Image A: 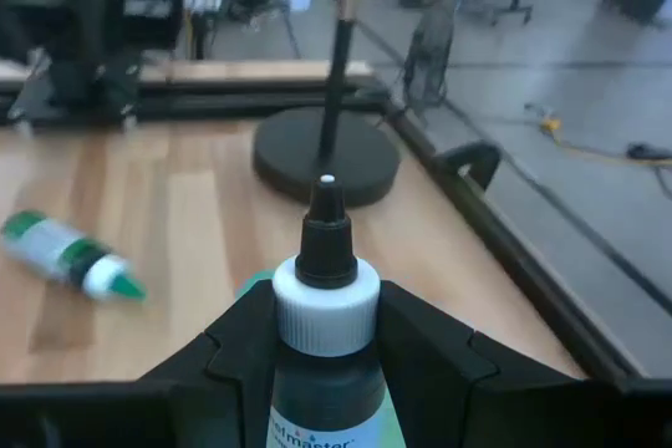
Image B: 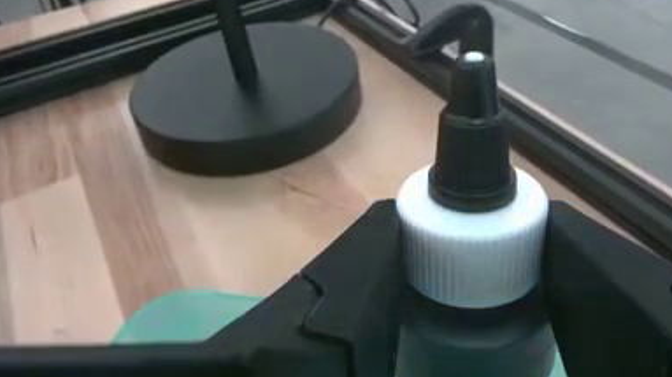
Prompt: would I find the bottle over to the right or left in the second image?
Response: right

